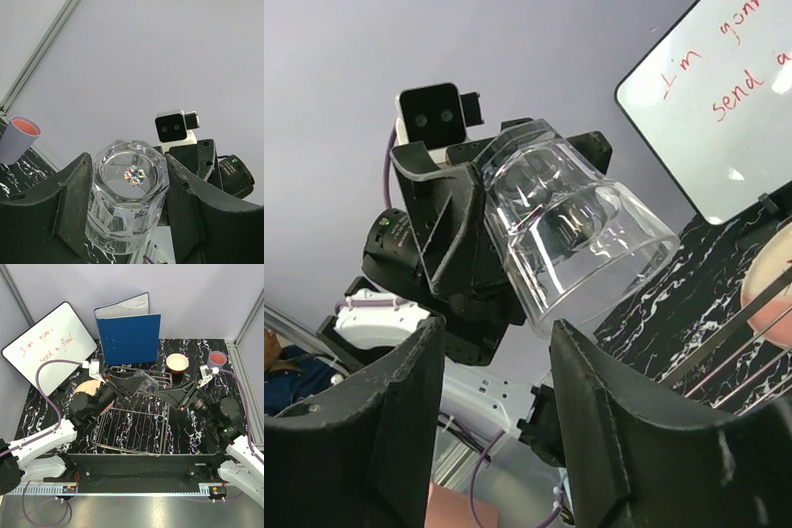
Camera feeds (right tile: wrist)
Give me the depth of the point at 618,419. Use centimeters.
=> 6.7
How far away from the viewer does the whiteboard located at 737,88 sit (centimeters)?
=> 64.0
Taking depth into account, what's the distance between the point at 723,100 and the whiteboard located at 737,88 (centimeters)?
=> 2.3
